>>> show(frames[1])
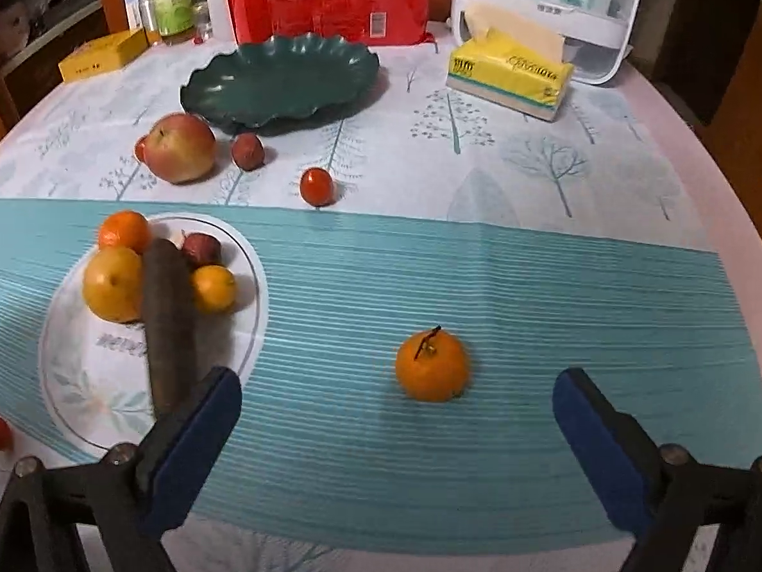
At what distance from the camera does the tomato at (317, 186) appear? Approximately 29.3 centimeters
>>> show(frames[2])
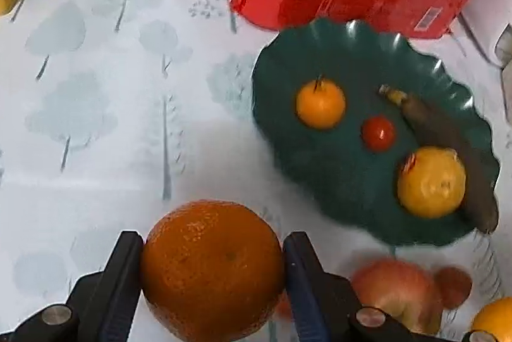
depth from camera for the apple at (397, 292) Approximately 18.6 centimeters
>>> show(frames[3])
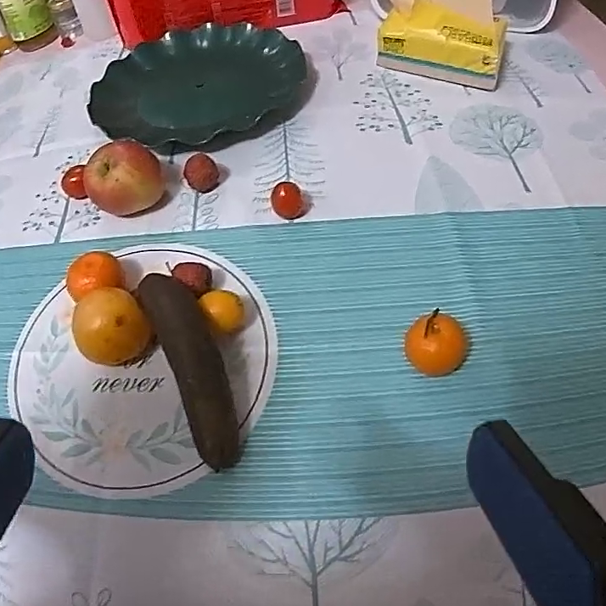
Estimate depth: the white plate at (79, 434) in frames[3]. Approximately 33.3 centimeters
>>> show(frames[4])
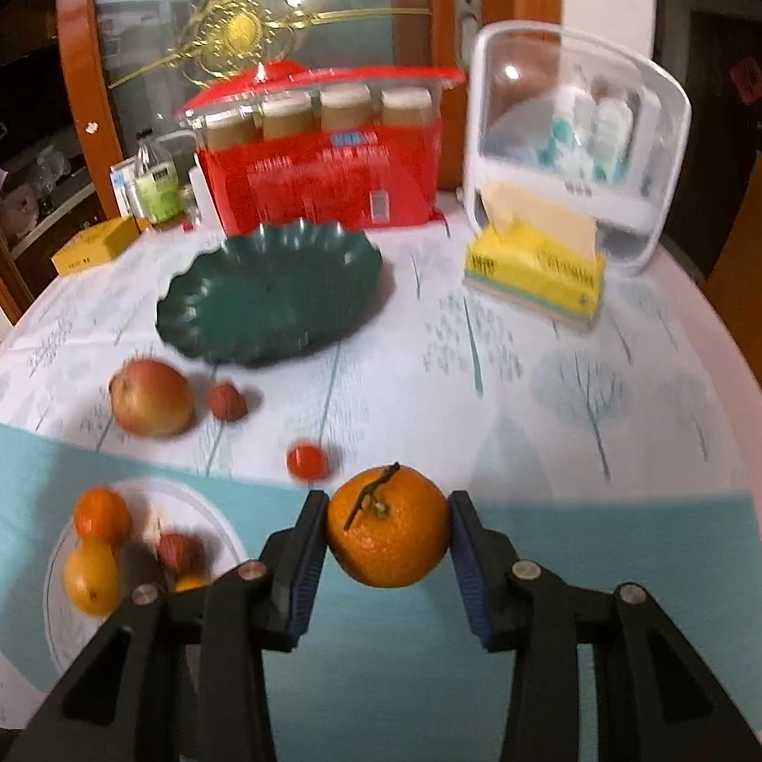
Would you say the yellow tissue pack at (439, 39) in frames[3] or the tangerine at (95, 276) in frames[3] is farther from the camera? The yellow tissue pack
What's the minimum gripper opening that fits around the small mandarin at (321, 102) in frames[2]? Approximately 4.2 centimeters
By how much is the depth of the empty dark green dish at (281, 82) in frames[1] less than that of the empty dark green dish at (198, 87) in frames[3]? 12.4 centimeters
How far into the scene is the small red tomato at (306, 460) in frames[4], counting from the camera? Approximately 22.2 centimeters
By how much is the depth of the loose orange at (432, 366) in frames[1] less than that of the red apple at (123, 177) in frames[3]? 21.6 centimeters
